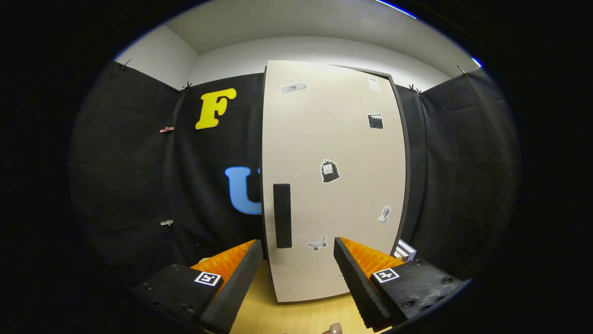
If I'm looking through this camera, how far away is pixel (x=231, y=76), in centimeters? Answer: 83.3 centimeters
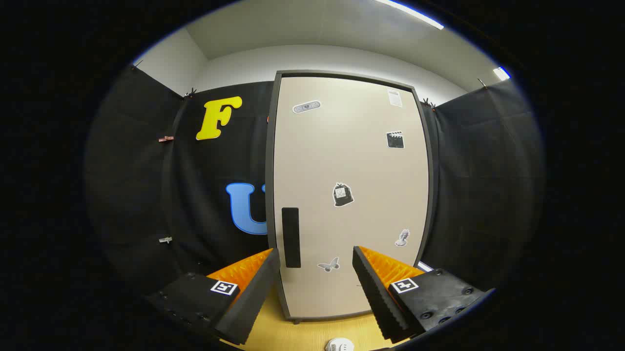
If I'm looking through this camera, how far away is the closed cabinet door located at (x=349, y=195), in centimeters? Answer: 30.7 centimeters
